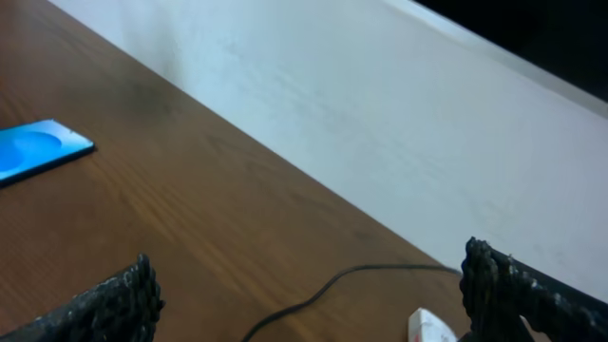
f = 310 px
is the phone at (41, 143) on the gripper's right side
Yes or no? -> no
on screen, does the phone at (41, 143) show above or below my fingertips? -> above
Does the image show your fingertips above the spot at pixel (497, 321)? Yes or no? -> yes
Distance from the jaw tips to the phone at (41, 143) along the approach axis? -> 27.2 cm
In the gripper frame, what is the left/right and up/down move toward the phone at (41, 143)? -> left: 31.4 cm, then down: 5.3 cm
